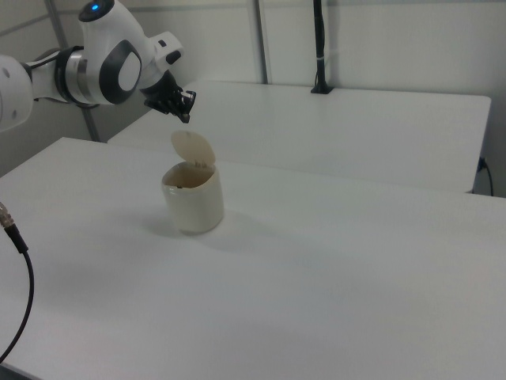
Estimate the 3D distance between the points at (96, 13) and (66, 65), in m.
0.107
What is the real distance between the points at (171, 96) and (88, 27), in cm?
25.5
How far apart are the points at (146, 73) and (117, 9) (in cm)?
13.7
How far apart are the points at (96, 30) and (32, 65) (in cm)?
12.4
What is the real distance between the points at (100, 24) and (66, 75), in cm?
11.0
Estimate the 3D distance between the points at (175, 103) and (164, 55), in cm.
14.1
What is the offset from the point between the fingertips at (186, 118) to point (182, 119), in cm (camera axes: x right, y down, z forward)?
-0.9, 0.6, -1.3
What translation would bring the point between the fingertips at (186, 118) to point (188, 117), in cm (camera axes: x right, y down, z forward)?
0.6, 0.1, -2.0
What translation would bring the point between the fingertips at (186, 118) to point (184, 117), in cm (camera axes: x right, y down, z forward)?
-0.2, 0.2, -2.3
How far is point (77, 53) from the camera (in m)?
0.861
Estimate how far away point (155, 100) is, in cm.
102.0
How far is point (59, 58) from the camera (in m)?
0.864
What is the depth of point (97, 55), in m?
0.828
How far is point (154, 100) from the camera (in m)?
1.021
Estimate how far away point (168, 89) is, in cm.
100.9
